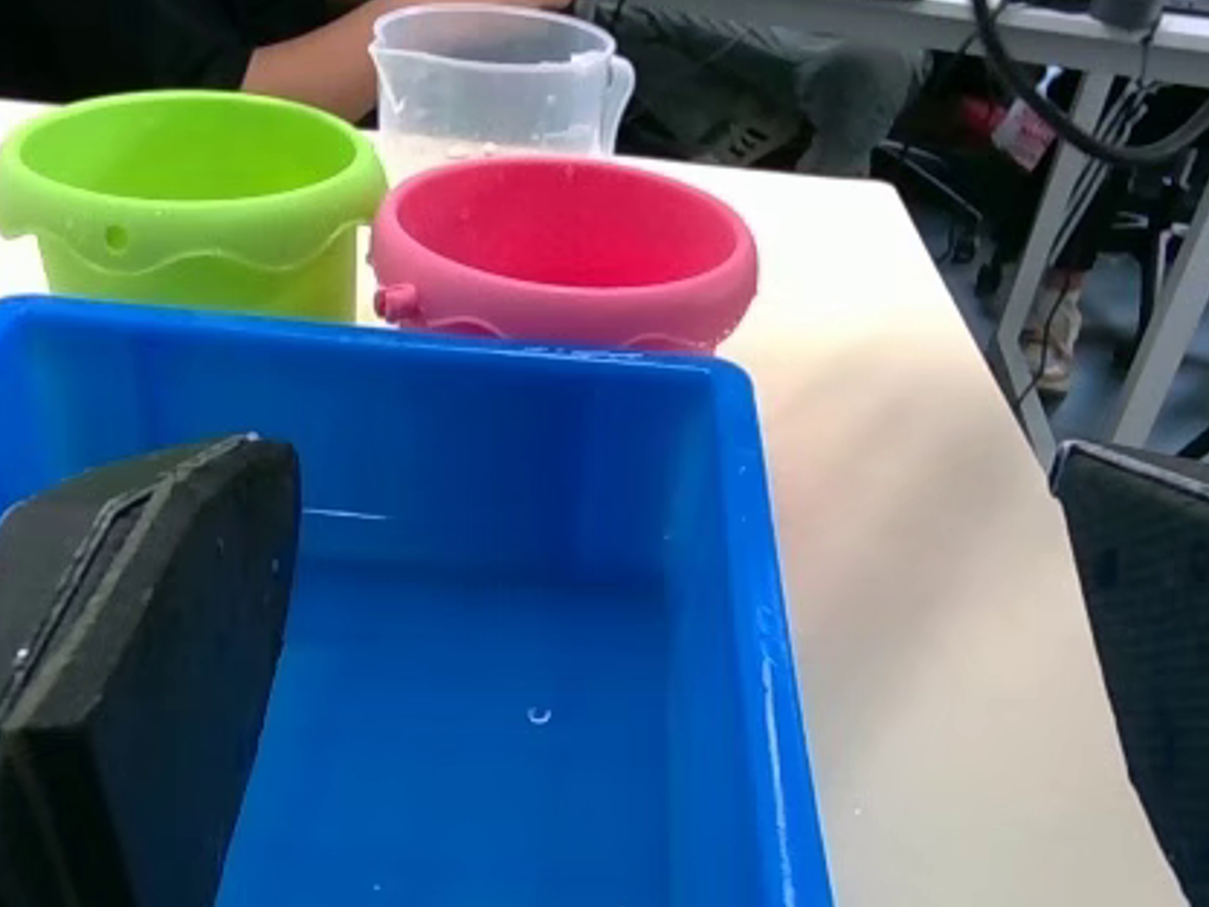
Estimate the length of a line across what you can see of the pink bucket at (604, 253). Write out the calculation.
Real span ~ 10.8 cm
Edge pixels: (372, 236), (754, 265)
Span in pixels = sqrt((754 - 372)**2 + (265 - 236)**2) = 383 px
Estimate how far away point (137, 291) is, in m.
0.32
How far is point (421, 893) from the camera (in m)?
0.23
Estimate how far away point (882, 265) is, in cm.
57.3
